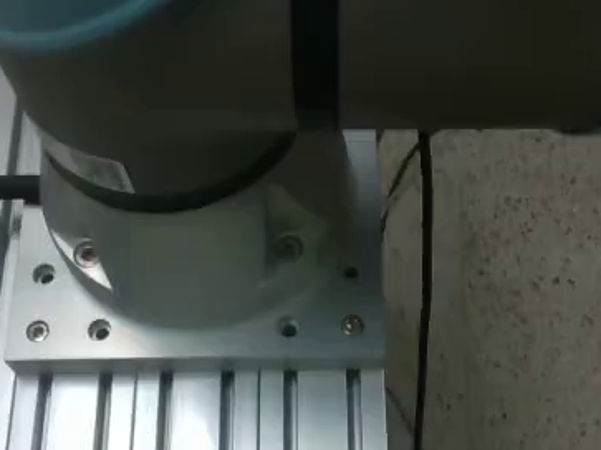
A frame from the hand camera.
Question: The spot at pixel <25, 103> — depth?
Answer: The depth is 14.0 in.

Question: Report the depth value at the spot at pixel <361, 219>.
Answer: Depth: 19.8 in.

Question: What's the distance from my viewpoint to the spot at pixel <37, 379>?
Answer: Its depth is about 19.2 in.

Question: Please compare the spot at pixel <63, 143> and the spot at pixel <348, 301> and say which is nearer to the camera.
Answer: Pretty sure it's the spot at pixel <63, 143>.

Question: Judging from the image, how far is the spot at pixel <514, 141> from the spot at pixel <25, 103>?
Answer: Straight line: 48.4 in.

